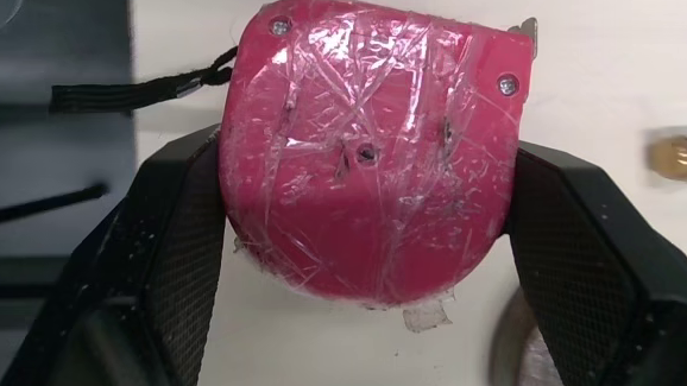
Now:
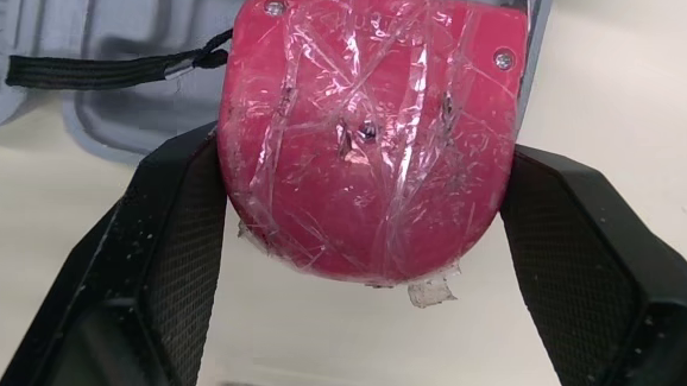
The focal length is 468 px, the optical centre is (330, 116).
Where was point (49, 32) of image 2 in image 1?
out of view
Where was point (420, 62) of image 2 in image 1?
moved
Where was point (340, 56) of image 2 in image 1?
moved
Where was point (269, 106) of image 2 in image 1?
moved
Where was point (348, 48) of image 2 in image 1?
moved
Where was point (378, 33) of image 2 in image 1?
moved
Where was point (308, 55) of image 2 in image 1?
moved
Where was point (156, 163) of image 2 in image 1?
on the gripper
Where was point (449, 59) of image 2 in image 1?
moved
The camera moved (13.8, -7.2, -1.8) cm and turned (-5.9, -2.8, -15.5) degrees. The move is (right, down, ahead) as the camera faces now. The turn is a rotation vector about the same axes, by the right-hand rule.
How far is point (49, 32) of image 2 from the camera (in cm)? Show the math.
In image 1: out of view, so can't triangulate
Depth by eye ≈ 11.7 cm
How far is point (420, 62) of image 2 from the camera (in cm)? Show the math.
In image 1: it moved, so can't triangulate
Depth by eye ≈ 8.7 cm
